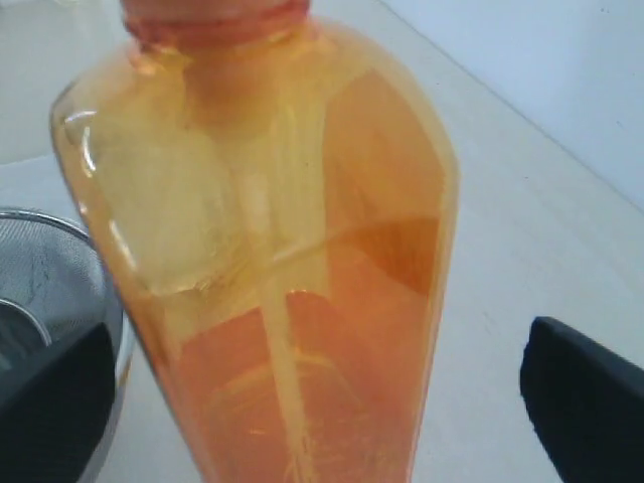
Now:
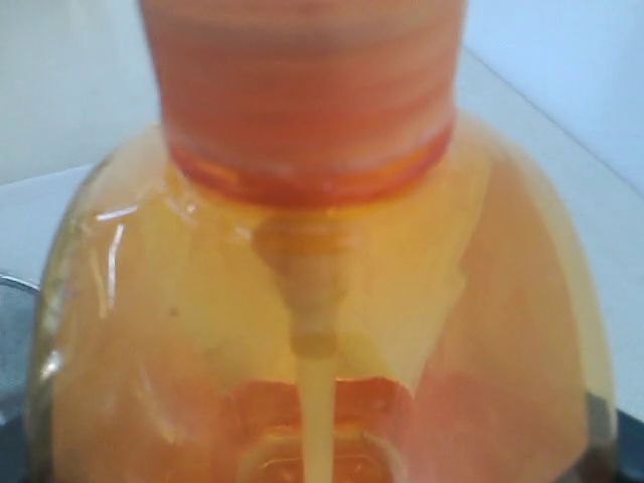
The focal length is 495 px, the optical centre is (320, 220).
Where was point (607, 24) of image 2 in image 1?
[564, 29]
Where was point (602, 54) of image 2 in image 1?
[561, 56]
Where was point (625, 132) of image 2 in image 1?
[582, 125]
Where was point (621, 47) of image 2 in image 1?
[576, 49]
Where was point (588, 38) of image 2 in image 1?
[549, 43]
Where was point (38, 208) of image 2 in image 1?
[53, 186]
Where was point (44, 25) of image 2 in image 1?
[61, 34]
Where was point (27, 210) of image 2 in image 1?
[43, 188]
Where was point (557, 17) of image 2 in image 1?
[524, 25]
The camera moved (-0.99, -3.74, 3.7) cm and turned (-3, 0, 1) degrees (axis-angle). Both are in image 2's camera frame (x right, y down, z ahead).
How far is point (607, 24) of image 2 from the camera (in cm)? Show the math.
Match in image 1: (564, 29)
Lens distortion: small
With the camera's turn undone = (564, 29) rotated by (3, 0, -1) degrees = (566, -6)
Disparity in x = 566 - 607 = -41 px
Pixels from centre = 566 - 320 = 246 px
Depth = (focal length * move right - pixels from centre * move ahead) / disparity = (495 * (-0.99) - 246 * 3.7) / (-41) = (-490.05 - 910.2) / (-41) = -1400.25 / (-41) = 34.2 cm
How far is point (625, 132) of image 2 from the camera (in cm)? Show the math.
Match in image 1: (582, 125)
Lens distortion: small
With the camera's turn undone = (582, 125) rotated by (3, 0, -1) degrees = (583, 93)
Disparity in x = 583 - 625 = -42 px
Pixels from centre = 583 - 320 = 263 px
Depth = (focal length * move right - pixels from centre * move ahead) / disparity = (495 * (-0.99) - 263 * 3.7) / (-42) = (-490.05 - 973.1) / (-42) = -1463.15 / (-42) = 34.8 cm
